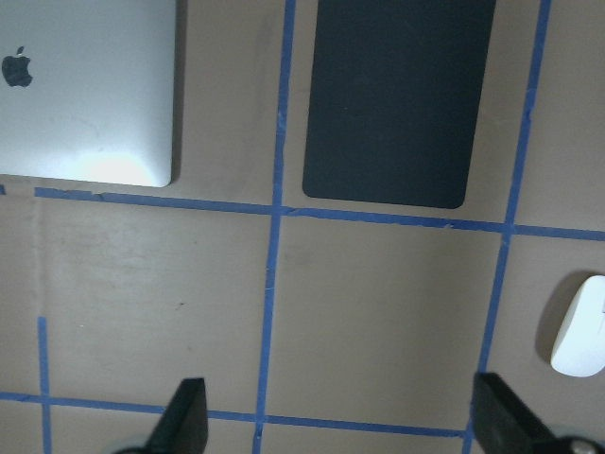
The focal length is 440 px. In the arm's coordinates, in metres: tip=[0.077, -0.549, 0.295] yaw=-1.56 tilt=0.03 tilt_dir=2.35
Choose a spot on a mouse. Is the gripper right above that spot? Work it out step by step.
Mouse: at (579, 350)
Going straight down, the gripper lands at: (322, 245)
Gap right in the picture ~ 0.265 m
Gap up in the picture ~ -0.114 m
Picture right, in the arm's axes = (cos(yaw), sin(yaw)) = (cos(-1.56), sin(-1.56)) = (0.011, -1.000)
Picture up, in the arm's axes = (-sin(yaw), cos(yaw)) = (1.000, 0.011)
Move = gap right * picture right + gap up * picture up = 0.265 * (0.011, -1.000) + (-0.114) * (1.000, 0.011) = (-0.111, -0.266) m
New position = tip + move = (0.077, -0.549) + (-0.111, -0.266) = (-0.034, -0.815) m
Distance to move = sqrt((-0.111)**2 + (-0.266)**2) = 0.288 m
Lined up (within 0.02 m)? 0.288 >= 0.02, so no
